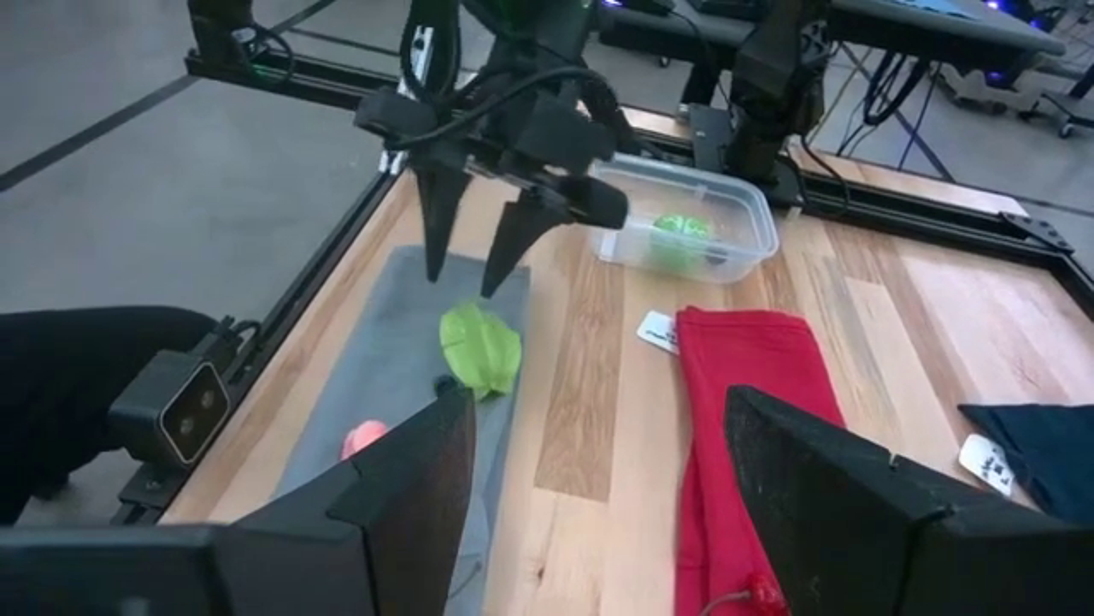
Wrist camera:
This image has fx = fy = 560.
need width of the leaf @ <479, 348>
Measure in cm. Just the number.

6.7

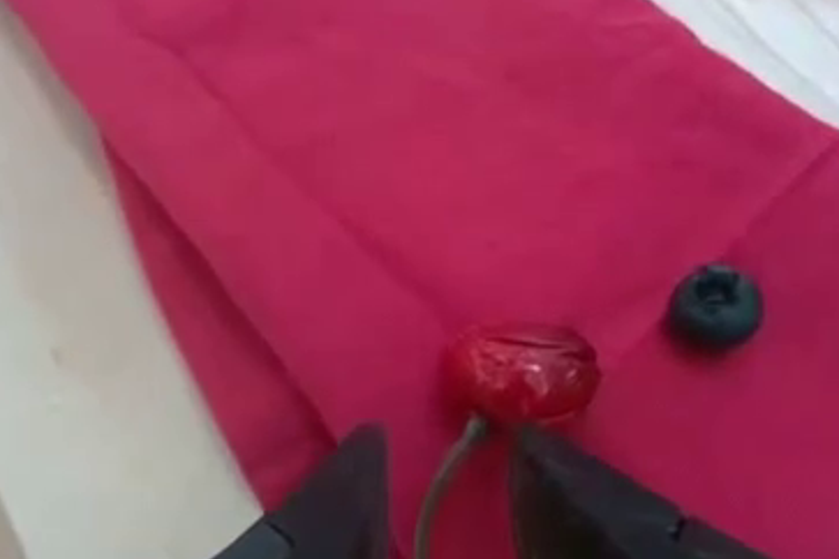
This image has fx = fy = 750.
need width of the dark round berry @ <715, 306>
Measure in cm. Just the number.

1.5

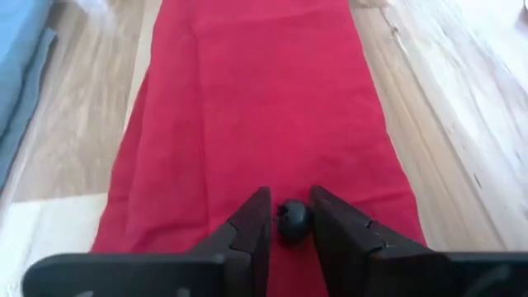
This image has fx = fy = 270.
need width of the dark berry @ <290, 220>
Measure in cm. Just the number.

1.3

